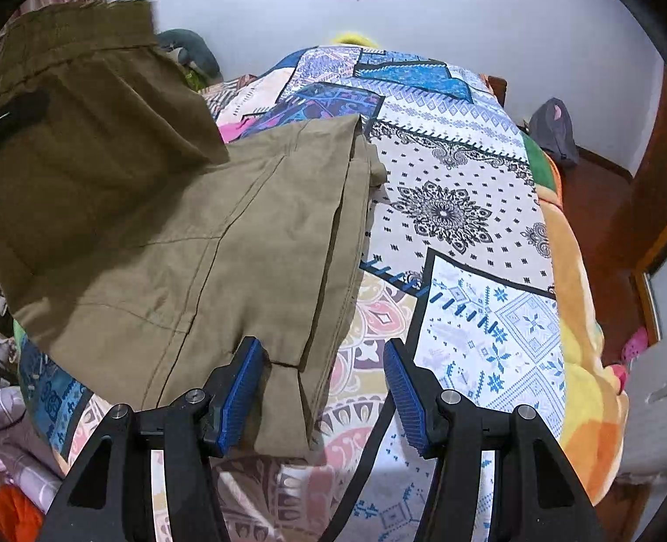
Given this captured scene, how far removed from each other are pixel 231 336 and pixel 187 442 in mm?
67

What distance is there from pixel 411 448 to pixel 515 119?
1.834 m

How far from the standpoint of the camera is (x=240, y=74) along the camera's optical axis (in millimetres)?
1370

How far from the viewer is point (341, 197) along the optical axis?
0.184 m

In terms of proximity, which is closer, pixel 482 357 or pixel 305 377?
pixel 305 377

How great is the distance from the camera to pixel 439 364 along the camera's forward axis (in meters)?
0.142

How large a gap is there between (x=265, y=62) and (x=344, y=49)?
1037 millimetres

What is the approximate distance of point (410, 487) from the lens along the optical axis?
99 millimetres

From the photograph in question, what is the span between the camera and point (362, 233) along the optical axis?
0.568 feet

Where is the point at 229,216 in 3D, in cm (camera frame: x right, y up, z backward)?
(-6.6, 3.6, -16.3)

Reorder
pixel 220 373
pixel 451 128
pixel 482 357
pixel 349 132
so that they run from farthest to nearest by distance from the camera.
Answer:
pixel 451 128
pixel 349 132
pixel 482 357
pixel 220 373

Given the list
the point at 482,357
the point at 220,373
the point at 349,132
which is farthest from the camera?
the point at 349,132

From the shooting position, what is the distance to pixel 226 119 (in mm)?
547

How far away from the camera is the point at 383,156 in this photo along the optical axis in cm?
30.4

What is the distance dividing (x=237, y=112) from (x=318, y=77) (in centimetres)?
21.5

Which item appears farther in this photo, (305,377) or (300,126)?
(300,126)

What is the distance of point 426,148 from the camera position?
0.312 m

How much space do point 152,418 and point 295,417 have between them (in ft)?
0.195

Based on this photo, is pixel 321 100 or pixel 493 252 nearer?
pixel 493 252

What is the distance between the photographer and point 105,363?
0.320 feet

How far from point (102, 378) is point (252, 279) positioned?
101 millimetres

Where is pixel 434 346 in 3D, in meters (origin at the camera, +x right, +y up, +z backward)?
(0.061, -0.045, -0.150)

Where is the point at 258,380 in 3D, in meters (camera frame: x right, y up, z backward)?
(-0.033, -0.048, -0.109)
